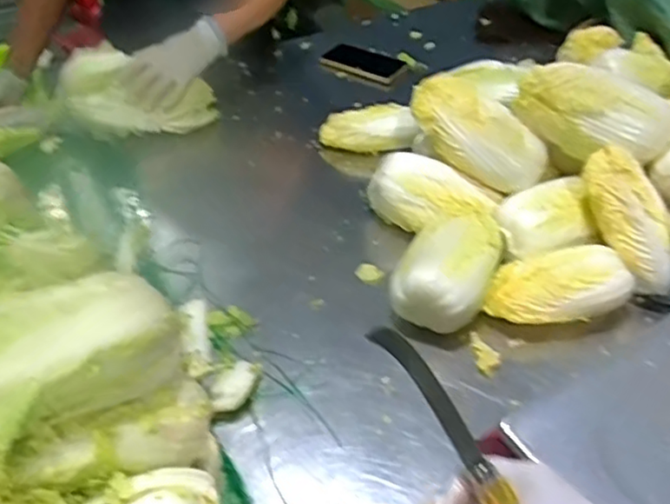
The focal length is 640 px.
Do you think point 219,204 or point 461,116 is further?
point 219,204

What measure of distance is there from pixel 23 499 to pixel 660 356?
554mm

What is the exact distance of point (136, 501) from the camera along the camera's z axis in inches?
19.58

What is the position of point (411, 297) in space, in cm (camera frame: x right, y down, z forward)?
(8.8, 5.2, 73.3)

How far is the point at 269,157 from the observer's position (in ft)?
3.380

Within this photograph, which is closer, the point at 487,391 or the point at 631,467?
the point at 631,467

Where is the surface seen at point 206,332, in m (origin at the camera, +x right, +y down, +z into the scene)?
(-0.153, 0.095, 0.757)

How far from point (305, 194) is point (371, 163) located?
11.4 centimetres

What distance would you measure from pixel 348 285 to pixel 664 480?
42.7 cm

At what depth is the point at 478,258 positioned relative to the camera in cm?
76.5

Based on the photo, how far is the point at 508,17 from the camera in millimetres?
1241

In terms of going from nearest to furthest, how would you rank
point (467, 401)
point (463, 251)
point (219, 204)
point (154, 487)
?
point (154, 487)
point (467, 401)
point (463, 251)
point (219, 204)

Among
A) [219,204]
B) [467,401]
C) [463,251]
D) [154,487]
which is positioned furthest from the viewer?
[219,204]

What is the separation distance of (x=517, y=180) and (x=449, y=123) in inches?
4.52

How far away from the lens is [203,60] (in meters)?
1.046

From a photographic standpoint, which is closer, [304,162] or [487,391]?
[487,391]

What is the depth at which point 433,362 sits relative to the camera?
2.361ft

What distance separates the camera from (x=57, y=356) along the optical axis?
1.576 ft

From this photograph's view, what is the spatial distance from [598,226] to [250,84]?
0.659 meters

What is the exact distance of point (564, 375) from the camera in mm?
707

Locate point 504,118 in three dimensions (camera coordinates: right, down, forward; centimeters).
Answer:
(22.1, -17.4, 83.0)

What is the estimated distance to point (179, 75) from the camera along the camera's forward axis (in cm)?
104.0

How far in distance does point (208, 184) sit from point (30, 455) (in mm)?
591
